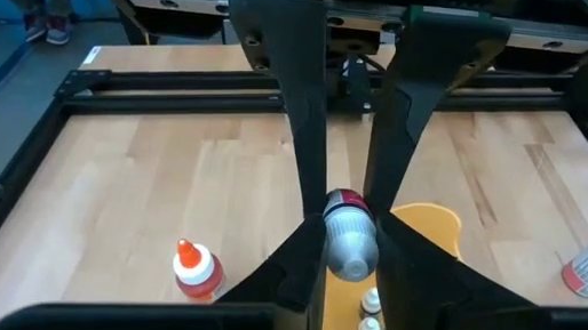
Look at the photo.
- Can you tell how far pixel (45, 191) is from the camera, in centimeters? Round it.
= 45
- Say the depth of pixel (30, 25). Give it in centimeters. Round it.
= 238
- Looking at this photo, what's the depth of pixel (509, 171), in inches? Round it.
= 17
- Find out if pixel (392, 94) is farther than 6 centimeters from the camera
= Yes.
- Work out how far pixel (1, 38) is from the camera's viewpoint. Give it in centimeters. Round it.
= 241
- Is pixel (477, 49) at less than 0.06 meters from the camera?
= No.
